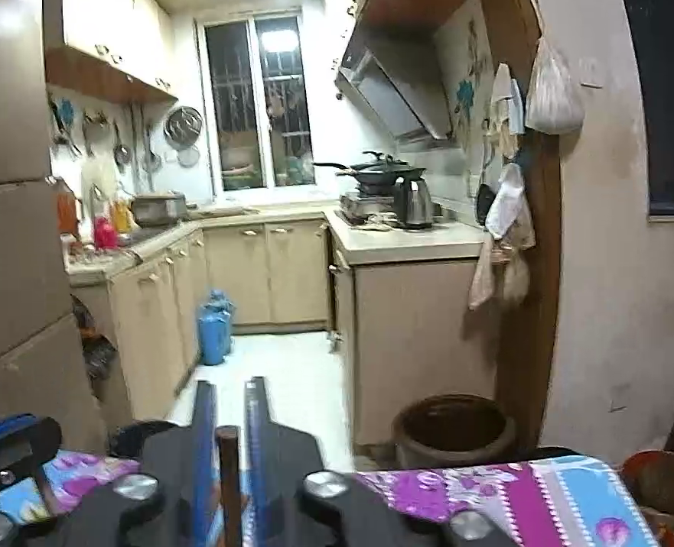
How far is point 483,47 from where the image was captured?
1464mm

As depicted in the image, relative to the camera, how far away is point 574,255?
1.22 m

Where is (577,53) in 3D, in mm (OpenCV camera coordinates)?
(720, -611, 1109)

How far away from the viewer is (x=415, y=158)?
2563mm

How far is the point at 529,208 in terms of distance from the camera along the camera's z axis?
127.6cm

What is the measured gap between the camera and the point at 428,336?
61.32 inches

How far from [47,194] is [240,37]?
8.767 ft

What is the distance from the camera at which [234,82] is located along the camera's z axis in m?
3.21

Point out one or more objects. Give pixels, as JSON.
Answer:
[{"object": "dark chopstick", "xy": [230, 532]}]

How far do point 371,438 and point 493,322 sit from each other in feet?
1.97

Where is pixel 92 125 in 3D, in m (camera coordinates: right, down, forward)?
(-1.398, -0.896, 2.399)

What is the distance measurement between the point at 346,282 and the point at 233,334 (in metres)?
1.60

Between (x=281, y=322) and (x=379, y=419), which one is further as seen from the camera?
(x=281, y=322)

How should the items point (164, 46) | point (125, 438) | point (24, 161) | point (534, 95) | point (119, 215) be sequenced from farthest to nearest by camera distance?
point (164, 46)
point (119, 215)
point (125, 438)
point (534, 95)
point (24, 161)

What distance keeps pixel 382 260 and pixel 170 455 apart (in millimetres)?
1413

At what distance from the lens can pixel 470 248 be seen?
149.8cm

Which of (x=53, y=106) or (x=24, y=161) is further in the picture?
(x=53, y=106)

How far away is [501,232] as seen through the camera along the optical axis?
130.4 cm
